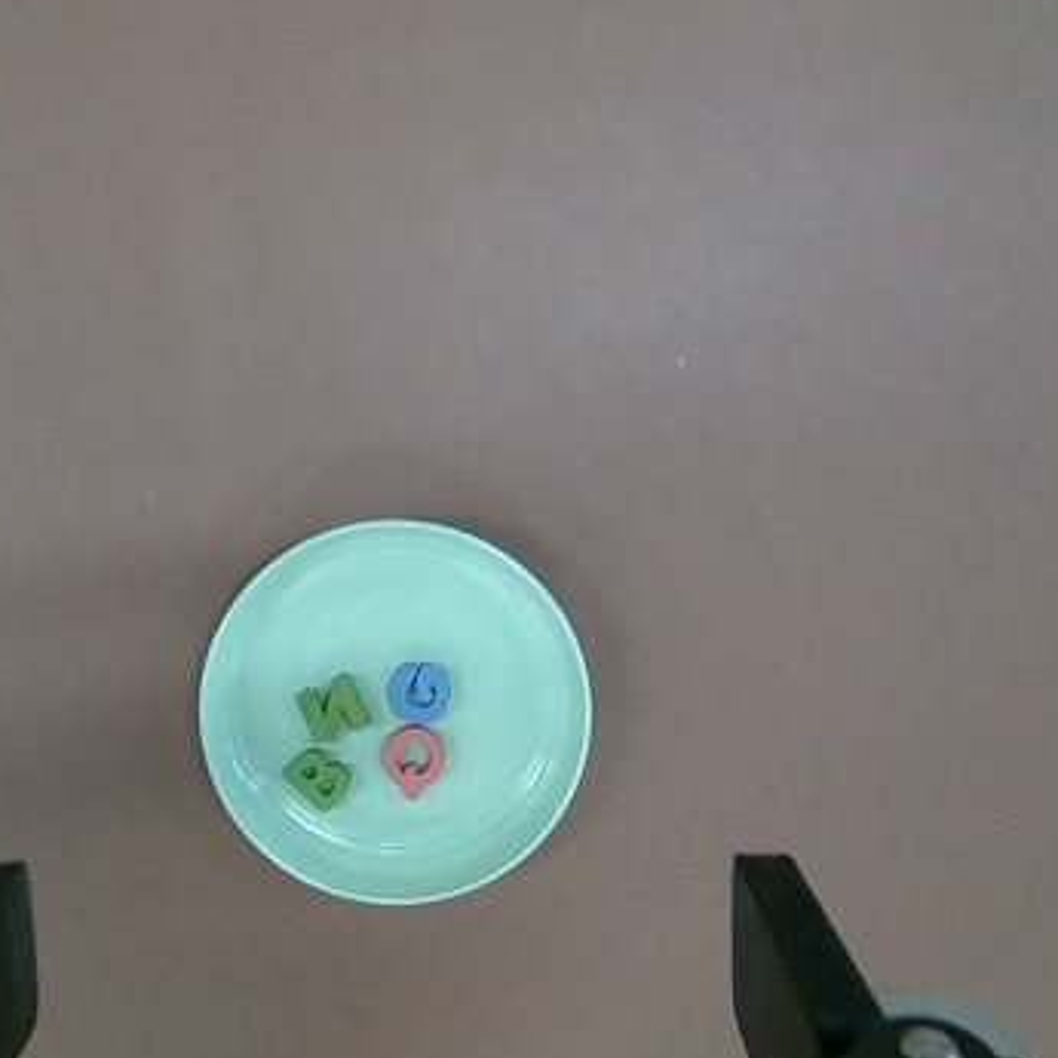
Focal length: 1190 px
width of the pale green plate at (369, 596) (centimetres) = 20
